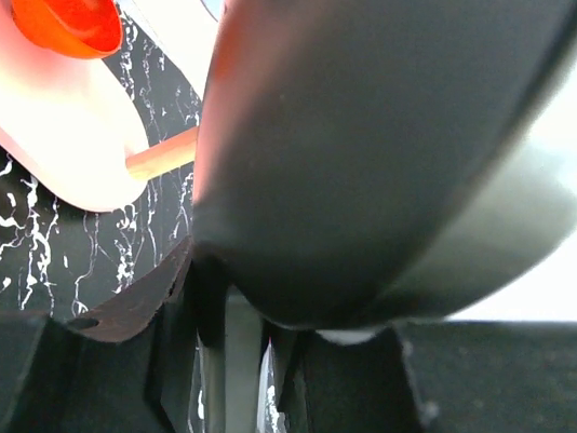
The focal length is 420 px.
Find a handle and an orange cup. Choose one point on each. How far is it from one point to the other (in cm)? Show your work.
Handle: at (175, 152), depth ~ 42.0 cm
Orange cup: at (62, 4), depth ~ 38.3 cm
Difference across the image ~ 16.6 cm
Depth difference = 42.0 - 38.3 = 3.7 cm
Straight-line distance = sqrt(difference across the image**2 + depth difference**2) = sqrt(16.6**2 + 3.7**2) = 17.0 cm
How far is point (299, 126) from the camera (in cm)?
6.5
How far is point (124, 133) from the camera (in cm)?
46.1
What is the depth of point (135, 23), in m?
0.63
